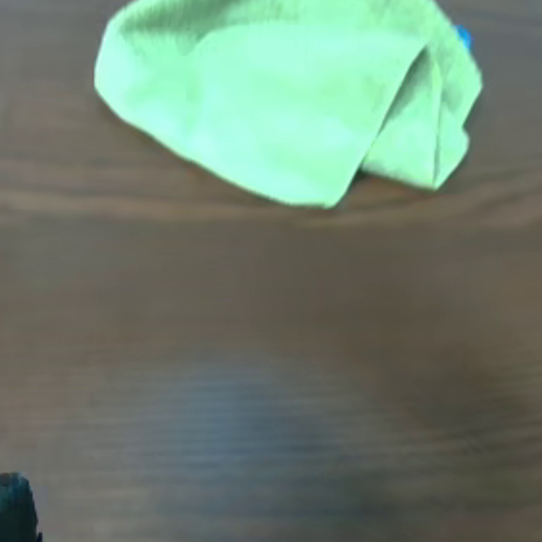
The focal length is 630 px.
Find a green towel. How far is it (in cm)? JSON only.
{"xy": [287, 68], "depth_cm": 36.8}
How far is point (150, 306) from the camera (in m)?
0.302
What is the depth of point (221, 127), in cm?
36.7
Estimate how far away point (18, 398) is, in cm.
26.4
